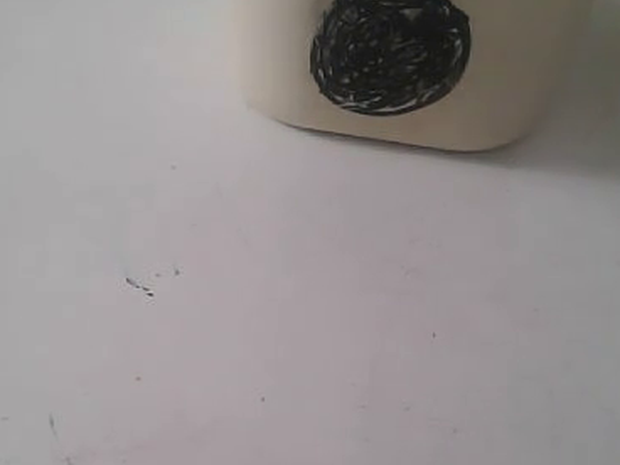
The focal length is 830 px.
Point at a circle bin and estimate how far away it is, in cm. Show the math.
Position in the image: (418, 49)
Opposite edges: (236, 53), (568, 53)
Apparent size = 568 − 236 = 332 px
Real size ≈ 11.3 cm
Distance from the camera = focal length × real size ÷ apparent size = 830 × 11.3 ÷ 332 = 28.2 cm
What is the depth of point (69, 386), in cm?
23.9
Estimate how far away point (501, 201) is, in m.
0.301
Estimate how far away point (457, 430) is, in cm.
23.7
